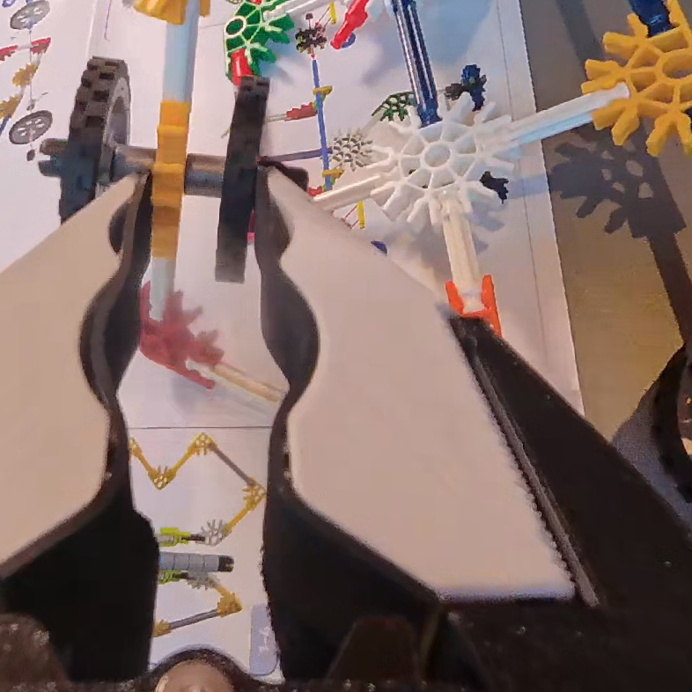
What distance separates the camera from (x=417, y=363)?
94 millimetres

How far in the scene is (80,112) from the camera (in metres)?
0.130

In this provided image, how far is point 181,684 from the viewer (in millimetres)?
56

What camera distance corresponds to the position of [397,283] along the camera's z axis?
0.106m

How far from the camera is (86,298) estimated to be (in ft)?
0.308

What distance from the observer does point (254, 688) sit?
57mm

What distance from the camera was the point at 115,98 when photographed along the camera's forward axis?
0.135 metres
